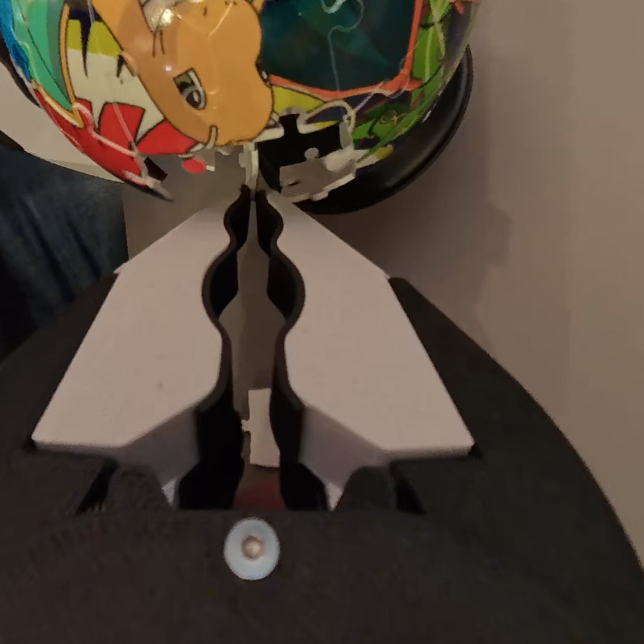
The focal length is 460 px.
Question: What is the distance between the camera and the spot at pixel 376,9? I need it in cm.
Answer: about 7.6 cm

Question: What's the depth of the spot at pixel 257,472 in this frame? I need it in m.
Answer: about 0.172 m

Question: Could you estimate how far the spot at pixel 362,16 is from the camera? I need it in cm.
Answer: about 7.6 cm

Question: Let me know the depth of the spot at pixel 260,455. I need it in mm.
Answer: about 170 mm

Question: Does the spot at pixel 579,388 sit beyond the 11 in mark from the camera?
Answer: no

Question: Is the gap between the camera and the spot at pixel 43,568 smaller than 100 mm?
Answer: yes

